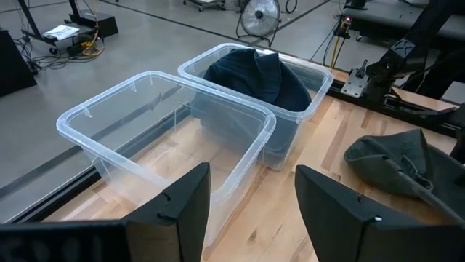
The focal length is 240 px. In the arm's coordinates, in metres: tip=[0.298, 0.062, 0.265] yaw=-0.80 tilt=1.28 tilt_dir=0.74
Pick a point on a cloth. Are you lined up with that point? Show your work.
Cloth: pixel (399, 164)
Where the gripper would land if it went straight down: below the image
Offset right in the image: about 0.312 m
Offset up in the image: about 0.229 m
Image right, in the arm's axes = (cos(yaw), sin(yaw)) = (cos(-0.80), sin(-0.80)) = (0.697, -0.717)
Image up, in the arm's axes = (-sin(yaw), cos(yaw)) = (0.717, 0.697)
Move = offset right * image right + offset up * image up = 0.312 * (0.697, -0.717) + 0.229 * (0.717, 0.697) = (0.382, -0.064) m
Goal = tip + move = (0.298, 0.062) + (0.382, -0.064) = (0.680, -0.002) m
Length of the move = sqrt(0.382^2 + (-0.064)^2) = 0.387 m
Lined up (within 0.02 m)? 0.387 >= 0.02, so no
